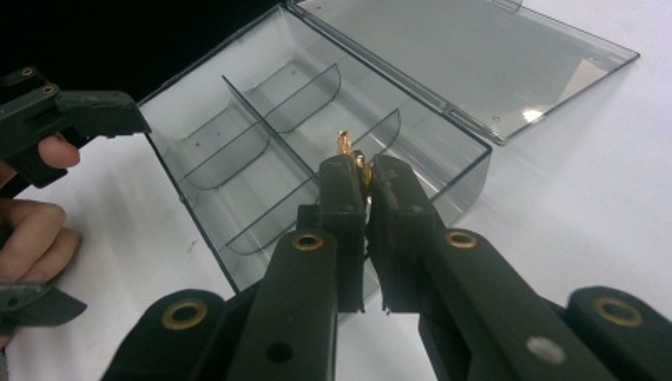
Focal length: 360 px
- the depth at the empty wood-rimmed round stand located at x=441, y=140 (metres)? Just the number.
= Not in frame
